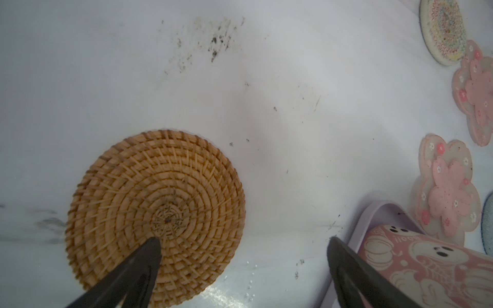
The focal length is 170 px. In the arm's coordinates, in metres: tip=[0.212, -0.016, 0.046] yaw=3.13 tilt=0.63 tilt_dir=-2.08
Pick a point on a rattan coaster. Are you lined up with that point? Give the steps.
Rattan coaster: pixel (155, 211)
Where the gripper would land if it went straight down: (226, 227)
Error right in the picture ≈ -0.047 m
Error up in the picture ≈ 0.015 m
Picture right, in the arm's axes = (cos(yaw), sin(yaw)) = (cos(3.13), sin(3.13)) = (-1.000, 0.012)
Picture up, in the arm's axes = (-sin(yaw), cos(yaw)) = (-0.012, -1.000)
Move = error right × picture right + error up × picture up = -0.047 × (-1.000, 0.012) + 0.015 × (-0.012, -1.000) = (0.047, -0.016) m
Goal = tip + move = (0.212, -0.016) + (0.047, -0.016) = (0.259, -0.032) m
Length of the move = √(0.047² + (-0.016)²) = 0.050 m
Lined up (within 0.02 m)? 0.050 ≥ 0.02, so no
